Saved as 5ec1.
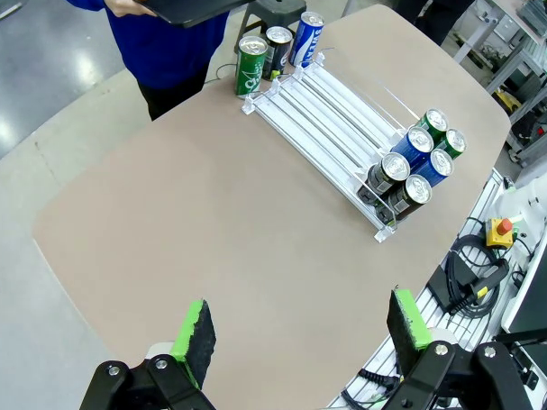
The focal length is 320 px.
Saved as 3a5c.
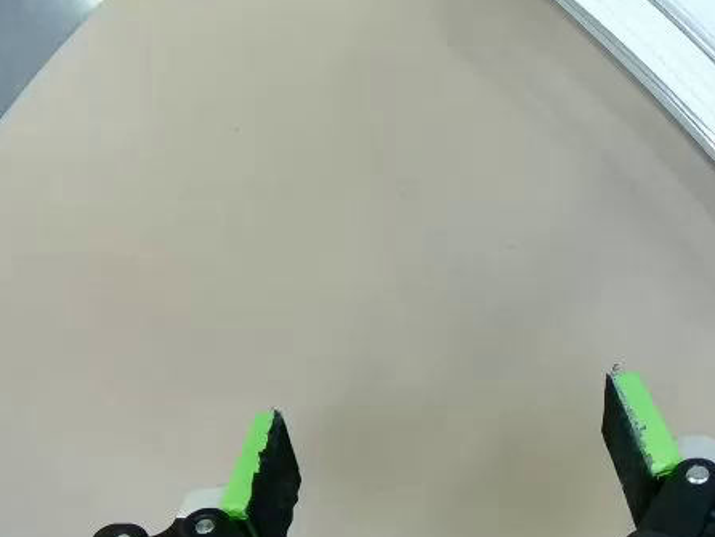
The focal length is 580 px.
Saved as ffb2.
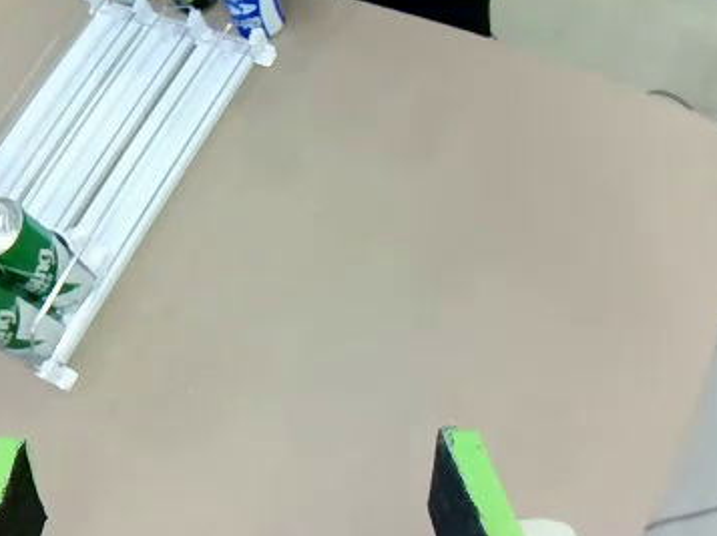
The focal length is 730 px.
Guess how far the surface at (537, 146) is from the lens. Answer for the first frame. 1.80 m.
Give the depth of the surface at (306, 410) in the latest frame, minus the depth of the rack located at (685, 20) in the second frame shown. 0.36 m.
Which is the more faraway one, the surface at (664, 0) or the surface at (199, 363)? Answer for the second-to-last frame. The surface at (199, 363).
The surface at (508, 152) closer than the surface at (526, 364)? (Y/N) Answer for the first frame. N.
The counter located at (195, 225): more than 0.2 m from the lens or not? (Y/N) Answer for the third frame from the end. Y.
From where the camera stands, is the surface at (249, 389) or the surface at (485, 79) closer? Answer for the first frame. The surface at (249, 389).
